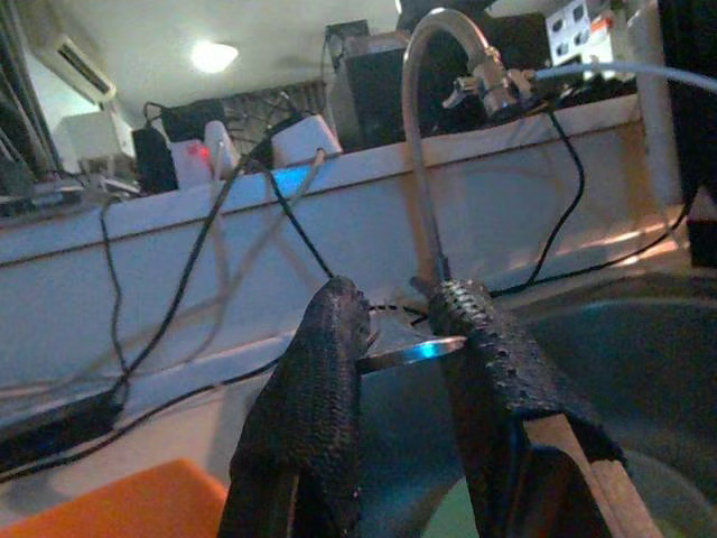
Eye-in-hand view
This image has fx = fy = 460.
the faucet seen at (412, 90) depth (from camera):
49.0 centimetres
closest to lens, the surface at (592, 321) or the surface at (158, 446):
the surface at (158, 446)
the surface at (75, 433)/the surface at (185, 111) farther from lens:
the surface at (185, 111)
